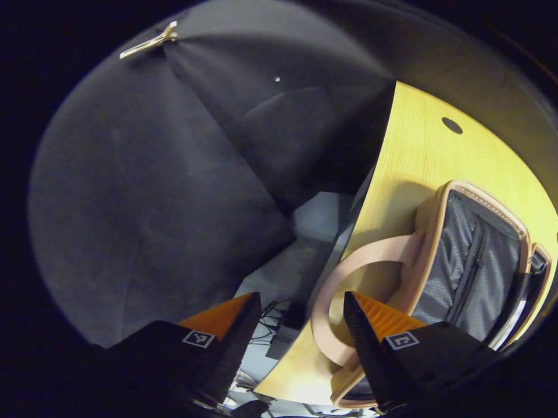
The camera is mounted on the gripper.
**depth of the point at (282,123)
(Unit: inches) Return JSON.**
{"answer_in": 14.8}

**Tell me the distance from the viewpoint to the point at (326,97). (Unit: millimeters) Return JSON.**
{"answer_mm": 361}

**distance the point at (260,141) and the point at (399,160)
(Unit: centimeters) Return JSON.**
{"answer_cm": 27.5}

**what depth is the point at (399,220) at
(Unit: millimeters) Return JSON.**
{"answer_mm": 194}

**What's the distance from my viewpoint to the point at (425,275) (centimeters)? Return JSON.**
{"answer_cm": 10.4}

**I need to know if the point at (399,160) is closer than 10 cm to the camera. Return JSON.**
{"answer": false}

